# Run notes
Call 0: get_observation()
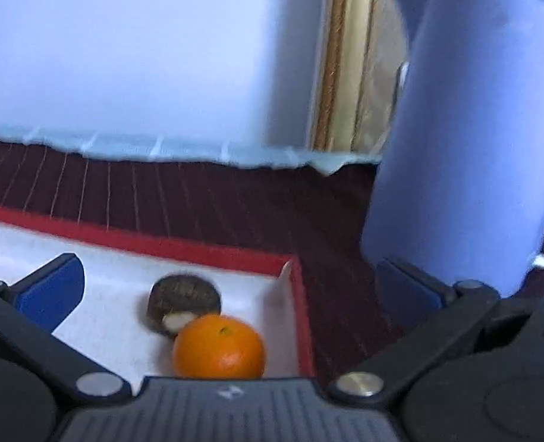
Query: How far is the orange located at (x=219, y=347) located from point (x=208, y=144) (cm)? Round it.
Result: 45 cm
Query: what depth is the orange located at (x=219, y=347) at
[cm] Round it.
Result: 19 cm
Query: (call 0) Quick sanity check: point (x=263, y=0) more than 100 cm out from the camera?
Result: No
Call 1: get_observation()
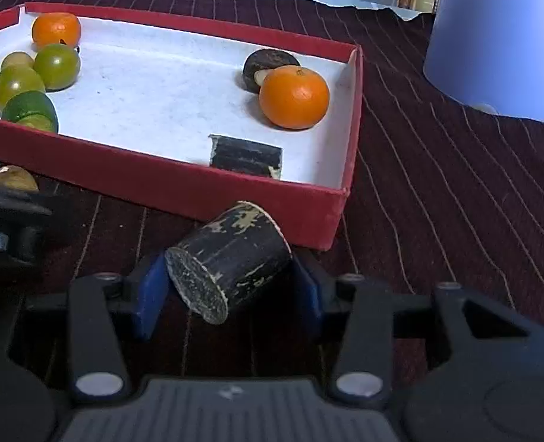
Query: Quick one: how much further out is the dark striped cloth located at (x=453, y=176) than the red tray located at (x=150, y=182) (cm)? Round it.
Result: 6 cm
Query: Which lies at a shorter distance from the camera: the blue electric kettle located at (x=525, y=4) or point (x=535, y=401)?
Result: Point (x=535, y=401)
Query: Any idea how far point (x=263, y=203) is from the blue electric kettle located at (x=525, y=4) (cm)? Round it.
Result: 28 cm
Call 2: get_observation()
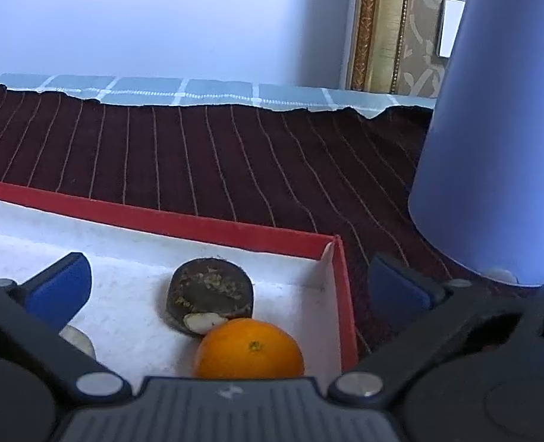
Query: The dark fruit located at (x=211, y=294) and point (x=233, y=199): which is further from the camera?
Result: Point (x=233, y=199)
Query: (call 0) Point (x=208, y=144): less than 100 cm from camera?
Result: Yes
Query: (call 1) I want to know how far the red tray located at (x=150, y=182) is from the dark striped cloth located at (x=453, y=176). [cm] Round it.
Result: 17 cm
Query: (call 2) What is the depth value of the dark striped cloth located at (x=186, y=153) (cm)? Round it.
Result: 36 cm
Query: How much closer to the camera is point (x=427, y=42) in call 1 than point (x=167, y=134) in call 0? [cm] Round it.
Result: 35 cm
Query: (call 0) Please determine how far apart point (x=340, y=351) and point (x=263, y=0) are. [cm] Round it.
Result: 67 cm
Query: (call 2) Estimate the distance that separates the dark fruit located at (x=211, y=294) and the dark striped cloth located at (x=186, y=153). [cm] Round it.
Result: 19 cm
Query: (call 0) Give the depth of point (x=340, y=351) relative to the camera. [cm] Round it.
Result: 24 cm
